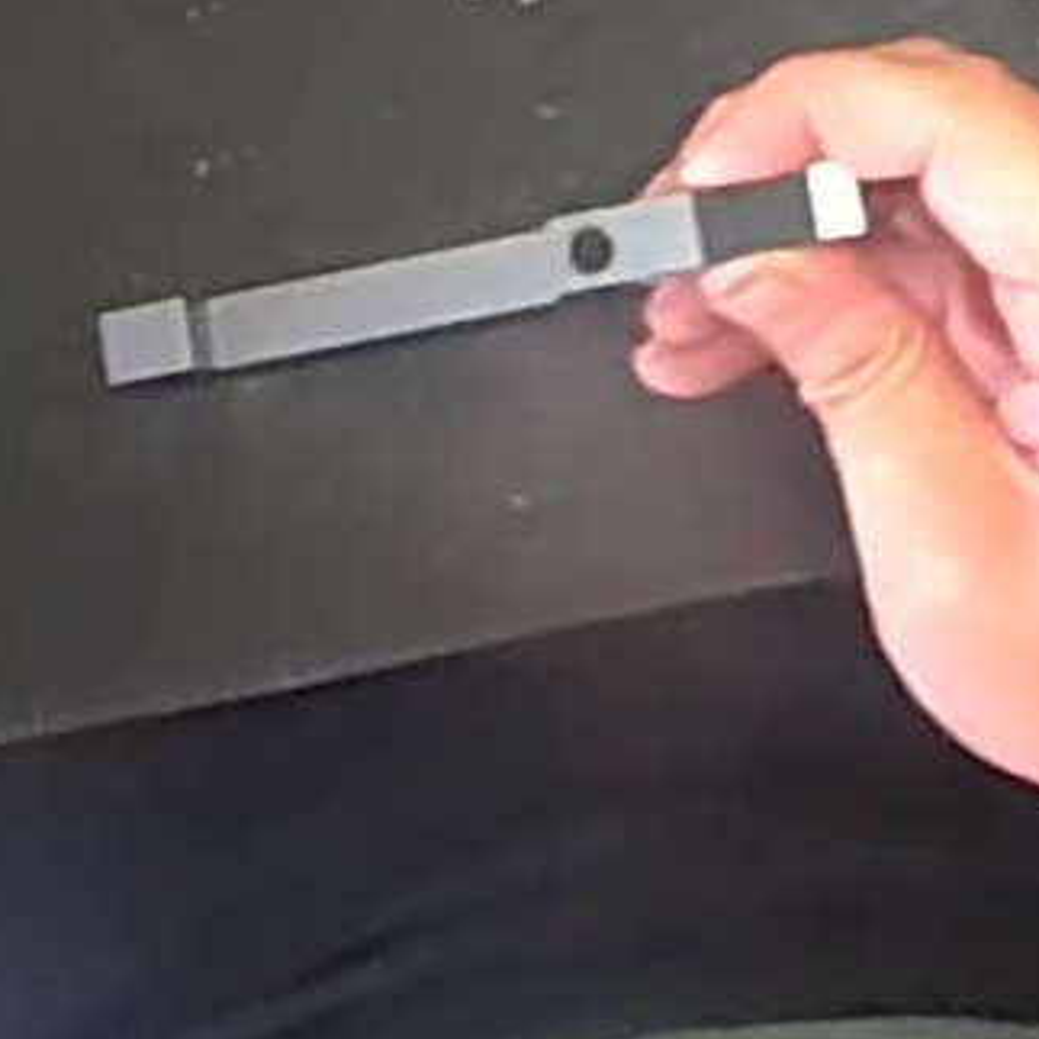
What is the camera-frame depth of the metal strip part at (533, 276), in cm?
33.4
